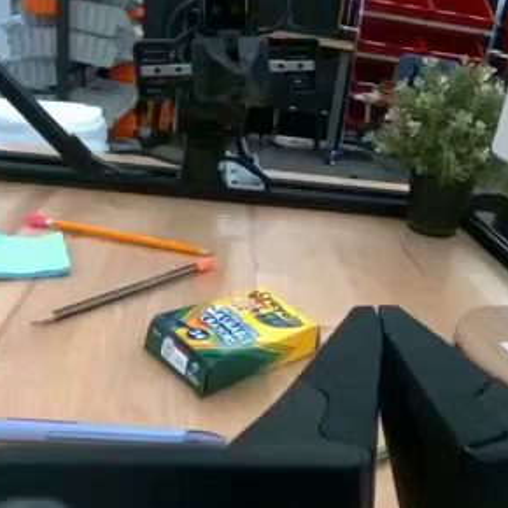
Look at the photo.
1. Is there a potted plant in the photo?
Yes, there is a potted plant in the photo.
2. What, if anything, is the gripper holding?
The gripper does not appear to be holding anything.
3. Please tell me the depth of the crayon box @ (228, 342) as seen from the camera. Give it in m. Number only.
0.386
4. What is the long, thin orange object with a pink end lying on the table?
It is a pencil with a pink eraser.
